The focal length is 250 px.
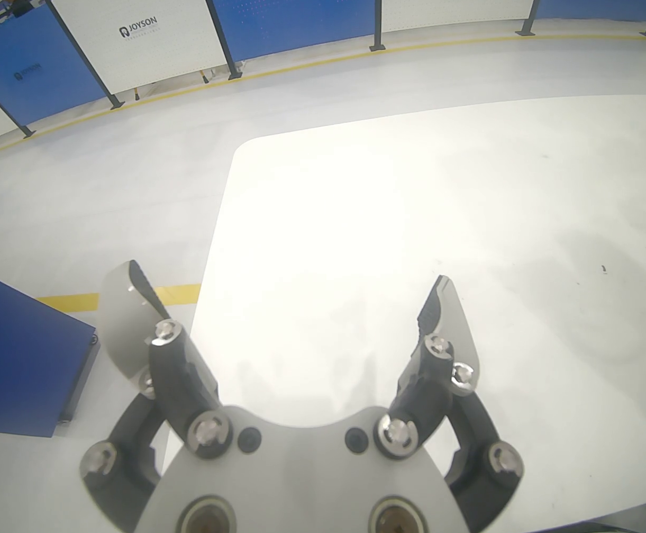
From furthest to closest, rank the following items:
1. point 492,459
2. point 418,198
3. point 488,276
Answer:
point 418,198 > point 488,276 > point 492,459

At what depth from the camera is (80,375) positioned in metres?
0.866

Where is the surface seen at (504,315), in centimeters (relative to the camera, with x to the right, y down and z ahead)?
(18.6, 5.0, 26.4)

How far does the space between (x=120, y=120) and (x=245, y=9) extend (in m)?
1.716

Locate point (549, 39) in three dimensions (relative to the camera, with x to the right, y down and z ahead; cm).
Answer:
(219.7, -218.0, 224.5)

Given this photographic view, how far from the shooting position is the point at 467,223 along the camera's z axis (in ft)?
1.101

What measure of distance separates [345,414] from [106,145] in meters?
3.146

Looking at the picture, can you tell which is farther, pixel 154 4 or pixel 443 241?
pixel 154 4

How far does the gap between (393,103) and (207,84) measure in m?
2.145

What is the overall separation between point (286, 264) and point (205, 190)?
1.526 m

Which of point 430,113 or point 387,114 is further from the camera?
point 387,114

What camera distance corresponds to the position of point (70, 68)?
2366 mm

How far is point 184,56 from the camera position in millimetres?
2477

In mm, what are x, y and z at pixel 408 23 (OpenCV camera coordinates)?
(832, -2342, 2329)

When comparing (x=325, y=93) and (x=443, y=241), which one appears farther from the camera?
(x=325, y=93)

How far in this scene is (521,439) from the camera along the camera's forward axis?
0.675ft

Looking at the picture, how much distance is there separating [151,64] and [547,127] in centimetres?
365.6

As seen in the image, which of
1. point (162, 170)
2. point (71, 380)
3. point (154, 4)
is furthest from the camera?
point (154, 4)

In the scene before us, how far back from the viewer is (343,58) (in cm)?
249.3

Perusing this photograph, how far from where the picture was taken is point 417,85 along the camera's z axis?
6.524ft

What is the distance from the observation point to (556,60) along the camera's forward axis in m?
1.993

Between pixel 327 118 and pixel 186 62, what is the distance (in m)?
1.977

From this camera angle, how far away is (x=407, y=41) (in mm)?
2490
